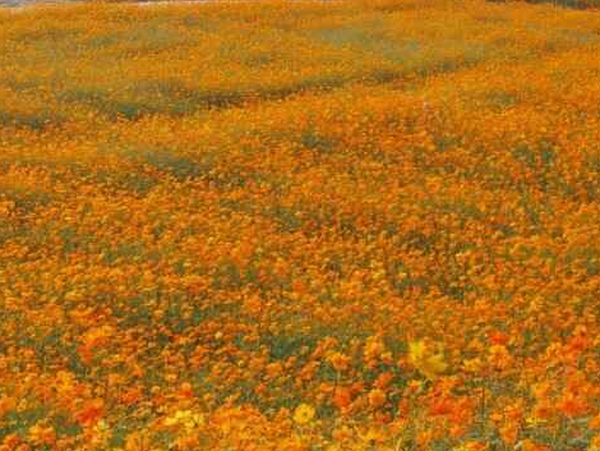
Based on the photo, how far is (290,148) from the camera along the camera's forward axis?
11547mm

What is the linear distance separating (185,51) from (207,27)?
2.90m

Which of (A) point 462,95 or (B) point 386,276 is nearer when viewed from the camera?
(B) point 386,276

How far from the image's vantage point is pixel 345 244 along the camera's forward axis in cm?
884

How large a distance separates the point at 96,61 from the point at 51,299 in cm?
992

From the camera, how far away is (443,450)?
183 inches

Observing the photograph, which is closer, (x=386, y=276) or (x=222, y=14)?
(x=386, y=276)

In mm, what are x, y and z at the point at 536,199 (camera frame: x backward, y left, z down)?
(-10530, -2125, -231)

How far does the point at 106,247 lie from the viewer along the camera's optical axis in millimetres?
8482

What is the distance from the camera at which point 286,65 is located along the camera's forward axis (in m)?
16.7

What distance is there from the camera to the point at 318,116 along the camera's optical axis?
12873 mm

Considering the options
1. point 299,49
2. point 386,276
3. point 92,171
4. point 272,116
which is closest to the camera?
point 386,276

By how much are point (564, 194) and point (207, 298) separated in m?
4.57

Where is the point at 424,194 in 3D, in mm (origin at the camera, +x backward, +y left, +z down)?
(-10266, -1093, -270)

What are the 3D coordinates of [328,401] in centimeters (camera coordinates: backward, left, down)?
(-617, -15, 93)

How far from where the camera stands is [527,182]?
11.2 metres

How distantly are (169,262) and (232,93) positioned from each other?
6.92 m

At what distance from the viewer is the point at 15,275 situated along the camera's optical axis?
302 inches

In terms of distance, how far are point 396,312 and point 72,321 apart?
2.00m

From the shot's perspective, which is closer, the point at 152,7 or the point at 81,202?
the point at 81,202

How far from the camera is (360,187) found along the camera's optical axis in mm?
10347

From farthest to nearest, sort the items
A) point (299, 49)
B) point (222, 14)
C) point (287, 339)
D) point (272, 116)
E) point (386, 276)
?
point (222, 14) → point (299, 49) → point (272, 116) → point (386, 276) → point (287, 339)

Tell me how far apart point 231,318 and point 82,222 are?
219 cm
